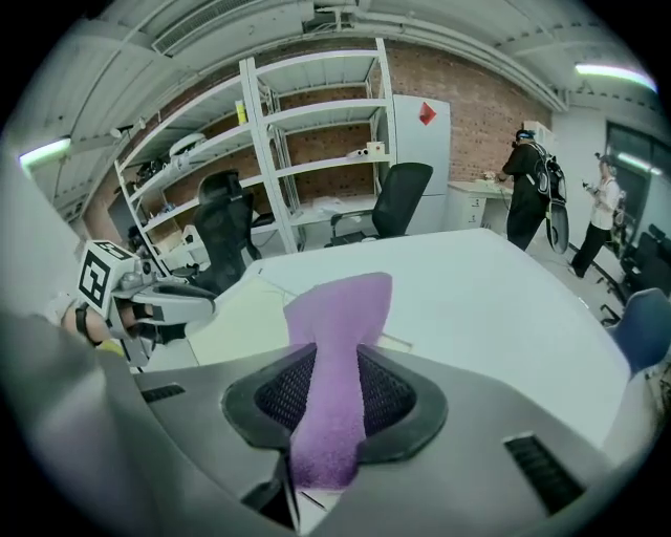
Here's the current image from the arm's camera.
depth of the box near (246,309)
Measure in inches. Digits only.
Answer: 11.5
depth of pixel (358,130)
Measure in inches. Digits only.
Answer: 55.9
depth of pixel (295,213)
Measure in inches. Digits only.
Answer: 58.9
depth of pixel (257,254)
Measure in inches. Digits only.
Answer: 49.3
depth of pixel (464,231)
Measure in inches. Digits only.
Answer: 17.4
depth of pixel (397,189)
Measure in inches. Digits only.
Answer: 33.9
